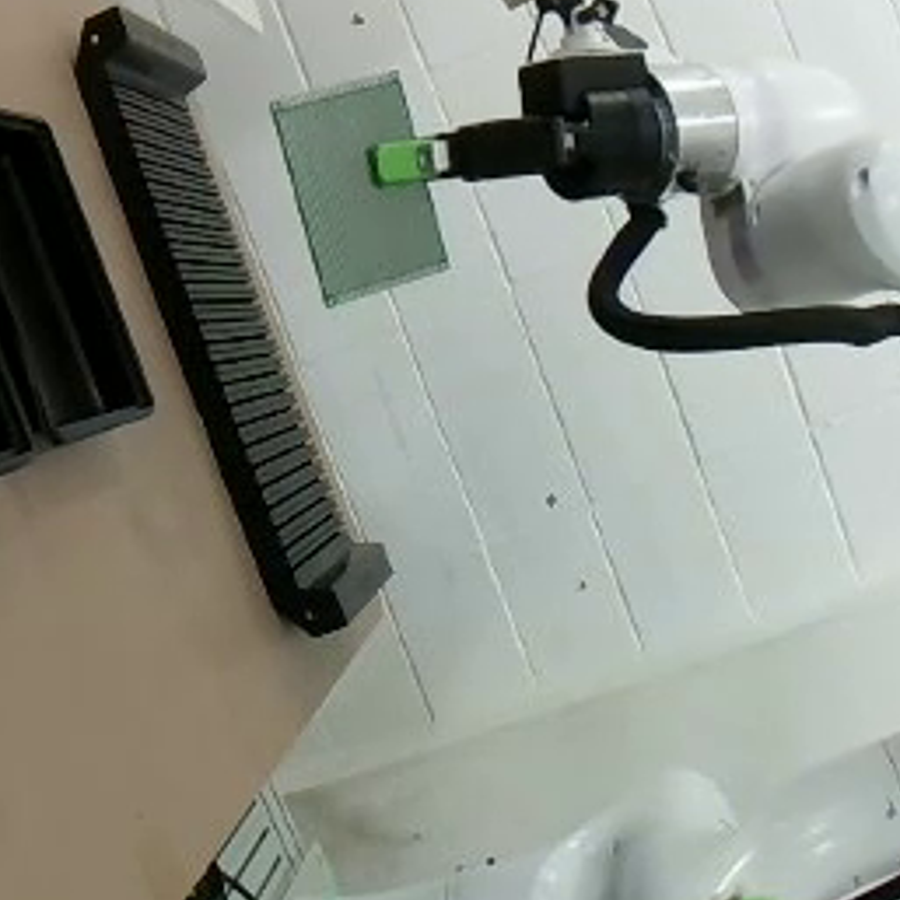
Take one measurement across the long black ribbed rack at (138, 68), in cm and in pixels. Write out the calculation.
Physical size: about 47.5 cm
Opposite edges: (115, 8), (344, 625)
Apparent size = sqrt((344 - 115)^2 + (625 - 8)^2) = 658 px
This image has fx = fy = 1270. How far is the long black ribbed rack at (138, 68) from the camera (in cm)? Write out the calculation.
Depth = focal length * physical size / apparent size = 1270 * 47.5 / 658 = 91.7 cm
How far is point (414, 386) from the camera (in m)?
2.084
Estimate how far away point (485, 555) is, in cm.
211.0
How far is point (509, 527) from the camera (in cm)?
209.4
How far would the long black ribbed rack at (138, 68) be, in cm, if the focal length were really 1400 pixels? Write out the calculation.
Depth = focal length * physical size / apparent size = 1400 * 47.5 / 658 = 101.1 cm
